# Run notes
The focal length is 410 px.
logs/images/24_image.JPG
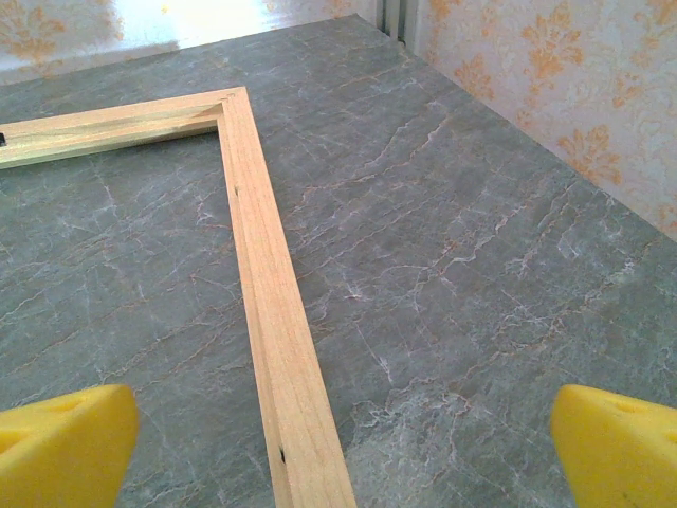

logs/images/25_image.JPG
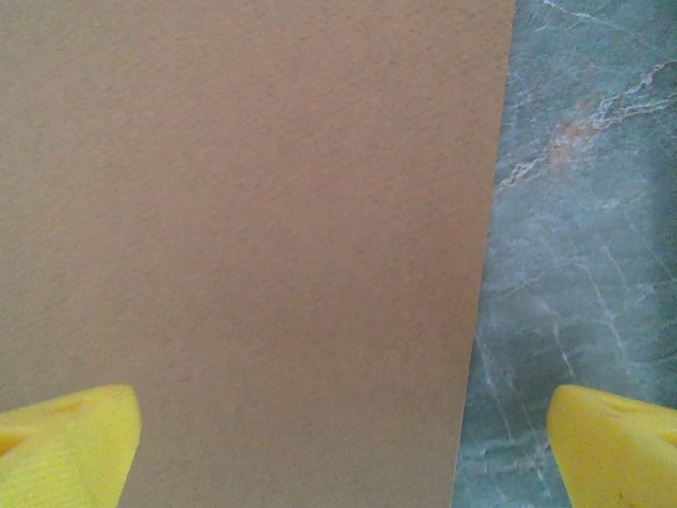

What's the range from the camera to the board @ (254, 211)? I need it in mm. 131
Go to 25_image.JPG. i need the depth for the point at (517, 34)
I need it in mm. 118
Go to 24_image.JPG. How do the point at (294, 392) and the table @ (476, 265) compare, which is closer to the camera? point at (294, 392)
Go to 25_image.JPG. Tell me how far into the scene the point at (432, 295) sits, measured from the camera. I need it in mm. 119
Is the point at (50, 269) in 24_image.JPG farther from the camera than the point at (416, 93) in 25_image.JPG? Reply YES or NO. YES
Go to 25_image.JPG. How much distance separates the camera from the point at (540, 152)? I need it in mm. 116
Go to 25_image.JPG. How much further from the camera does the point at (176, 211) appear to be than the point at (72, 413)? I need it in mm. 60
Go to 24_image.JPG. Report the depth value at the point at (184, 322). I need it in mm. 191
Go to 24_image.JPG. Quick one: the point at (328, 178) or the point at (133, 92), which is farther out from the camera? point at (133, 92)
